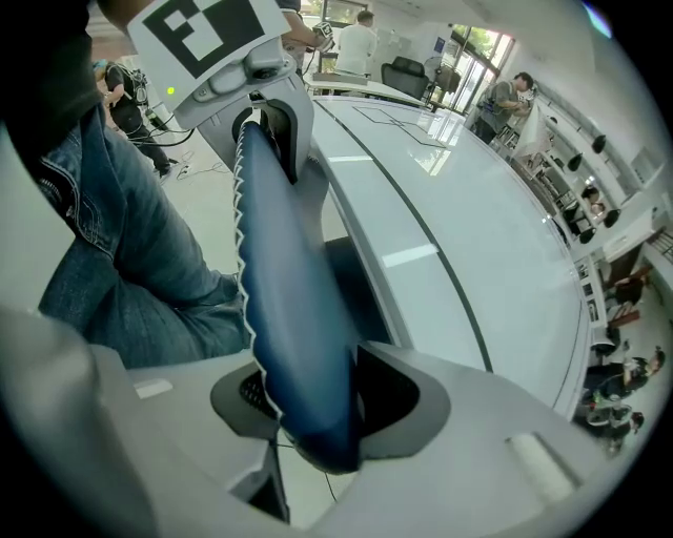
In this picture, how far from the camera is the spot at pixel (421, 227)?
11.6 centimeters.
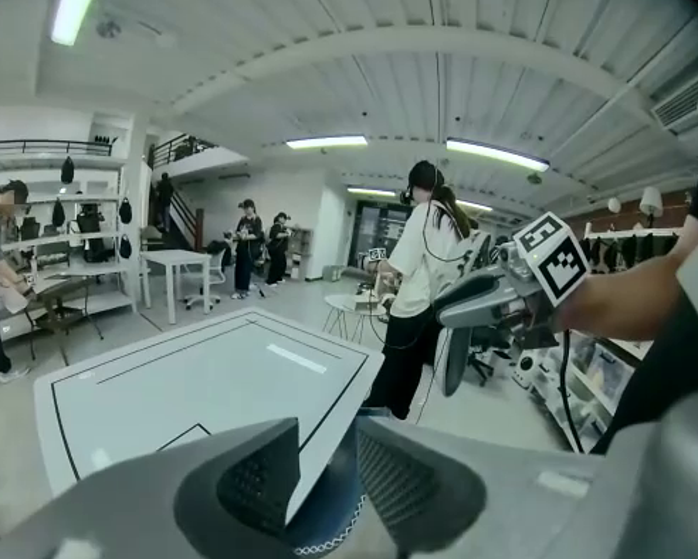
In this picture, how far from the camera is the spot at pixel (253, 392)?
40.0 centimeters.
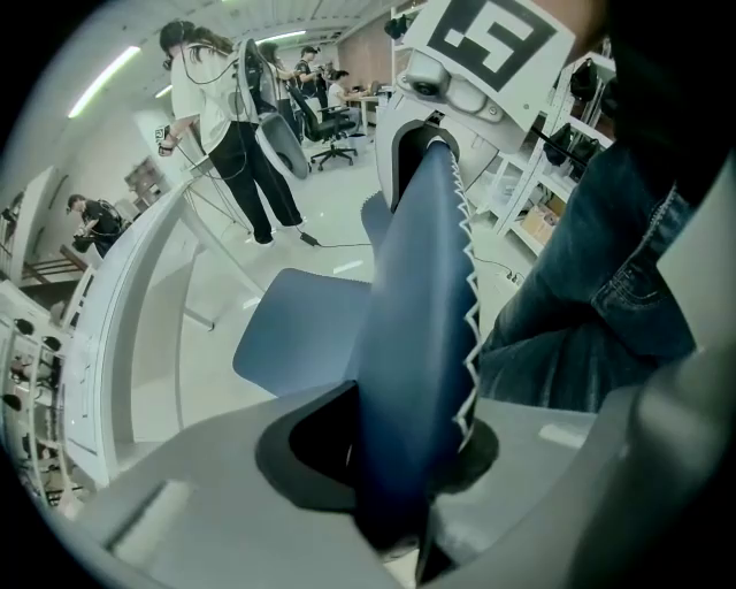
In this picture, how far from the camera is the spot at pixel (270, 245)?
121.3 centimeters.
